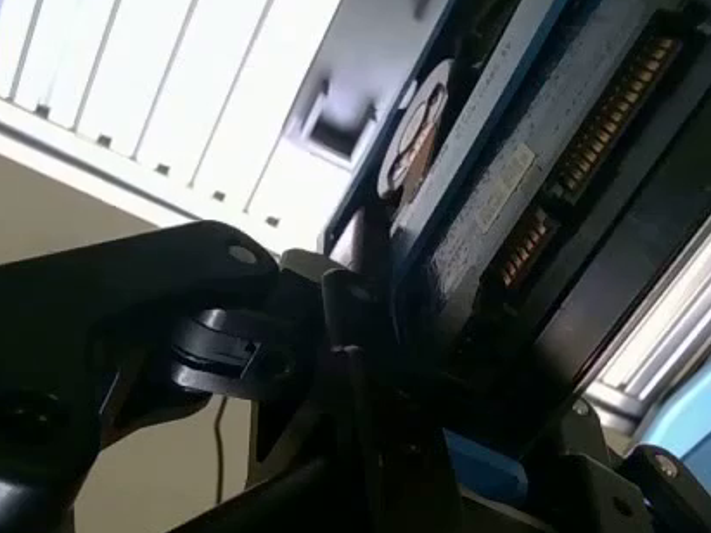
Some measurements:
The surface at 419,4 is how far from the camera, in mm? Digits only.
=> 422
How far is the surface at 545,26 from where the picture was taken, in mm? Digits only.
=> 123
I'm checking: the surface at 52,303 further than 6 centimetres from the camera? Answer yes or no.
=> Yes
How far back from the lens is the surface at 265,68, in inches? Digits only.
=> 17.6
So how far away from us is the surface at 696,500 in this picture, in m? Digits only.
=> 0.109
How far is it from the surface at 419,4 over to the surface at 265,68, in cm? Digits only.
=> 10.4
